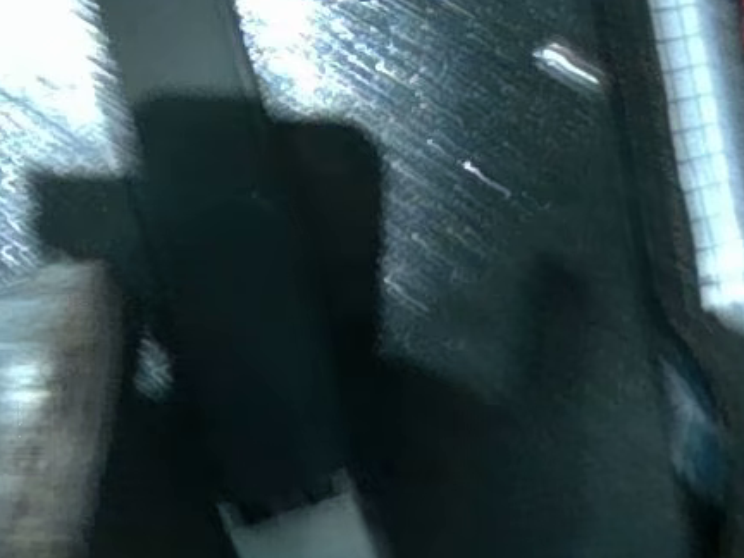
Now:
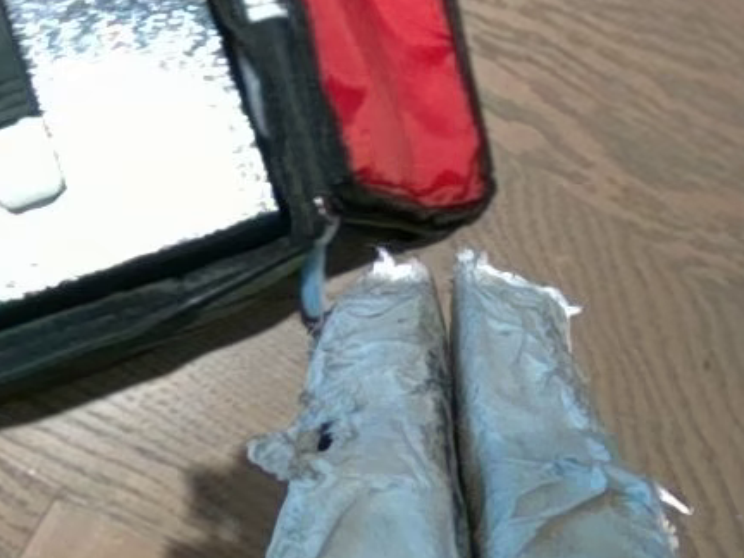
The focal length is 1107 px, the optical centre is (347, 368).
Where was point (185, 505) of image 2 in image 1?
out of view
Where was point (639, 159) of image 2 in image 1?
out of view
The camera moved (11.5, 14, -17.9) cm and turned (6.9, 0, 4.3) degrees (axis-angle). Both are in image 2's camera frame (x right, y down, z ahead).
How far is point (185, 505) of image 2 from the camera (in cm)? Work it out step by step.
In image 1: out of view, so can't triangulate
Depth ≈ 57.1 cm
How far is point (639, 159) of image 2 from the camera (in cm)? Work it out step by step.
In image 1: out of view, so can't triangulate
Depth ≈ 60.8 cm
